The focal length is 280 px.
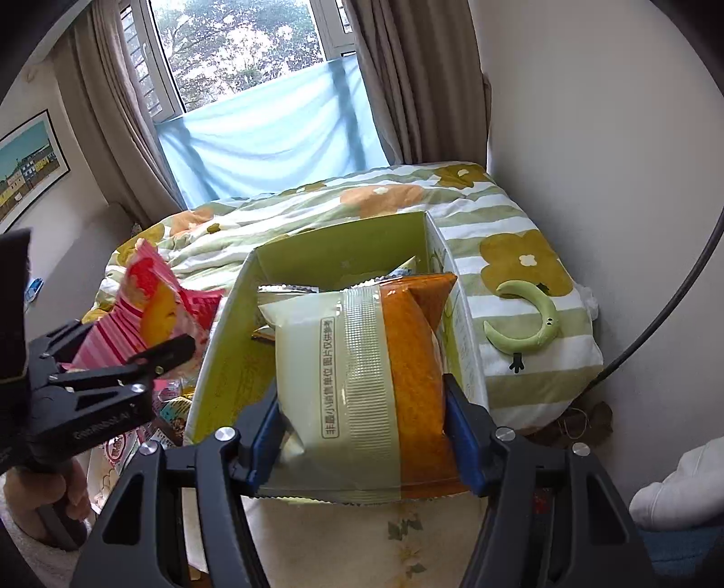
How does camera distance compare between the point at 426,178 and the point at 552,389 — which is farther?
the point at 426,178

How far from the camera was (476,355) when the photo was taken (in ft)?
0.642

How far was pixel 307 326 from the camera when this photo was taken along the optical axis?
0.101m

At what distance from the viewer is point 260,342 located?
33.7 cm

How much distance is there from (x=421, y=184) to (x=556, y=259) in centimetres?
61.6

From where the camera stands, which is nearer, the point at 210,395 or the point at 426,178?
the point at 210,395

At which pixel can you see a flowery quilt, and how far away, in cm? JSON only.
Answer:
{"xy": [521, 263], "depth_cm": 63.3}

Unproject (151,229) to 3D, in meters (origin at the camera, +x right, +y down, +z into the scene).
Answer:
(-1.088, -0.405, 1.076)

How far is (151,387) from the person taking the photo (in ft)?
0.325

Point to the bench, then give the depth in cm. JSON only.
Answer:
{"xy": [407, 543], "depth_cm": 20.1}

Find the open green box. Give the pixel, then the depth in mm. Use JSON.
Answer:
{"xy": [344, 244], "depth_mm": 374}

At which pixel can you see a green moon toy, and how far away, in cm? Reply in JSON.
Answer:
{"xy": [548, 329], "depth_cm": 48.4}

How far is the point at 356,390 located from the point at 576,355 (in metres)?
0.594

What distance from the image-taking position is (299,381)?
0.295ft

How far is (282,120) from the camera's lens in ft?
3.888

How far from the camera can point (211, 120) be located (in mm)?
1098

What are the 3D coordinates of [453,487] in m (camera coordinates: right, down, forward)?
(0.032, 0.064, 0.081)

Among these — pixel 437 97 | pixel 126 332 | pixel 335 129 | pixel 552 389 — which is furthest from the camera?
pixel 335 129

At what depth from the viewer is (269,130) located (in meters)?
1.214

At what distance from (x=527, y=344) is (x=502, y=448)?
511mm

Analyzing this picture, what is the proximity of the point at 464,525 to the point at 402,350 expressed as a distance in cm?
24.6
